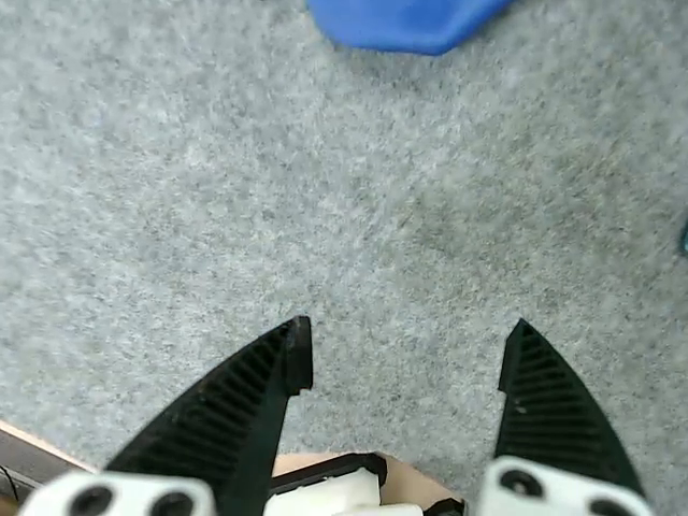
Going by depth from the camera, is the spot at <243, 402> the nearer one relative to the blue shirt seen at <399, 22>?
Yes
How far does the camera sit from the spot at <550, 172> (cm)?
17.4 cm
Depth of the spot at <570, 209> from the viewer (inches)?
7.1 in
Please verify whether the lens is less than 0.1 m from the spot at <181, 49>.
No
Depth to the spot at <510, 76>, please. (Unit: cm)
16.0 cm
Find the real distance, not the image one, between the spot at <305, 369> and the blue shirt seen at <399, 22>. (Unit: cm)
10.8 cm
